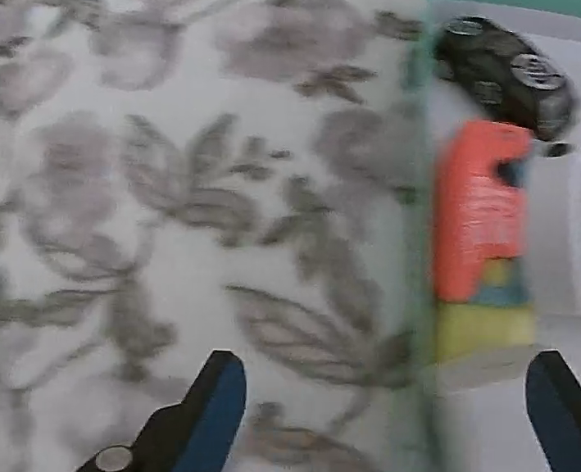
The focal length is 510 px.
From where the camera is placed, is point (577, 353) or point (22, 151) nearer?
point (577, 353)

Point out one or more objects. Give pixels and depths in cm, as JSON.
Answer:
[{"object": "floral bedspread", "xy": [57, 159], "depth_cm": 23.5}]

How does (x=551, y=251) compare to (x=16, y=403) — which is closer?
(x=551, y=251)

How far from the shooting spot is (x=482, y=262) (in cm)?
16.6

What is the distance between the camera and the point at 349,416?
0.178 metres

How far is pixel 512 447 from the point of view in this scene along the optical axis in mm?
132

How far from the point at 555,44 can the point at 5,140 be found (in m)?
0.300

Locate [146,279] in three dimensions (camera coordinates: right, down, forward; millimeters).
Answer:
(-61, 18, 207)

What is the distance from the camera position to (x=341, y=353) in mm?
186

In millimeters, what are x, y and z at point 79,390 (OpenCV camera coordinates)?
(-92, 64, 194)

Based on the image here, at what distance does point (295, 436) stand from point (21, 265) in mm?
149

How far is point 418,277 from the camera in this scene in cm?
19.2

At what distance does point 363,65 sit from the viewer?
231 mm

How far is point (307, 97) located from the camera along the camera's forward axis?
22.8 cm

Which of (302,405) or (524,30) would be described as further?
(524,30)

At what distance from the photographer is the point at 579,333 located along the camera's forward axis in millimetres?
172

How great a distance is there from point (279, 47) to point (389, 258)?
0.122m

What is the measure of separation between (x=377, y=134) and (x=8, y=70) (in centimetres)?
22.9
